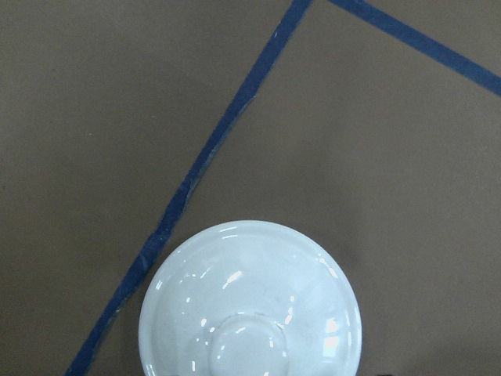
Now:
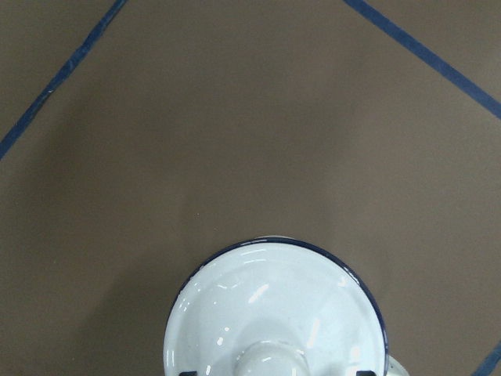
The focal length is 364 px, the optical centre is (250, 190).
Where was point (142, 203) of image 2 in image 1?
out of view
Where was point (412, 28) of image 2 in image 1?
out of view
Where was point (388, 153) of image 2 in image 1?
out of view
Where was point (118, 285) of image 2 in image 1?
out of view
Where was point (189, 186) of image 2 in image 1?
out of view
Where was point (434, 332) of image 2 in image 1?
out of view
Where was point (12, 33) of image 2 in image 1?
[43, 224]
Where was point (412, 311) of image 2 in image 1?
out of view
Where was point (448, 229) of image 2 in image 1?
out of view
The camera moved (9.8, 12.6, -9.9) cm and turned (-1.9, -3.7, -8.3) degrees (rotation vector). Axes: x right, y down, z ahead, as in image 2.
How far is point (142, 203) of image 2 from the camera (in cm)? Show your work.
Match in image 1: out of view, so can't triangulate
Estimated depth: about 28.4 cm
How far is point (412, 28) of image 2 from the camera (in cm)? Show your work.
Match in image 1: out of view, so can't triangulate
Estimated depth: about 27.9 cm
